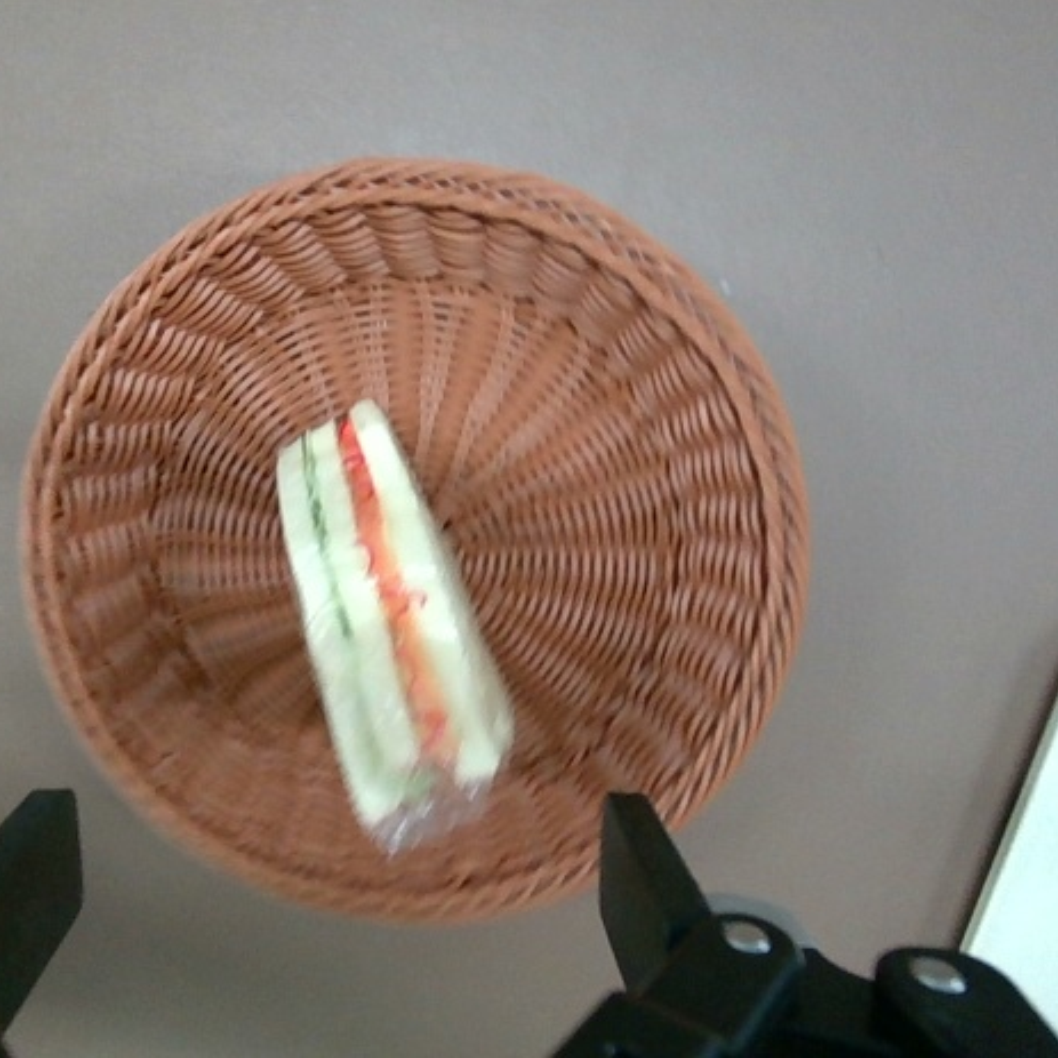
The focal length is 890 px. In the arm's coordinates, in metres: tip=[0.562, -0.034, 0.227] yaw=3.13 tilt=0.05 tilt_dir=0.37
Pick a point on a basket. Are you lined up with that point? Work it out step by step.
Basket: pixel (586, 417)
Spot straight below the gripper: (393, 606)
Offset right in the picture ≈ 0.074 m
Offset up in the picture ≈ 0.056 m
Picture right, in the arm's axes = (cos(yaw), sin(yaw)) = (cos(3.13), sin(3.13)) = (-1.000, 0.012)
Picture up, in the arm's axes = (-sin(yaw), cos(yaw)) = (-0.012, -1.000)
Move = offset right × picture right + offset up × picture up = 0.074 × (-1.000, 0.012) + 0.056 × (-0.012, -1.000) = (-0.075, -0.055) m
New position = tip + move = (0.562, -0.034) + (-0.075, -0.055) = (0.487, -0.089) m
Distance to move = √((-0.075)² + (-0.055)²) = 0.093 m
Lined up (within 0.02 m)? 0.093 ≥ 0.02, so no
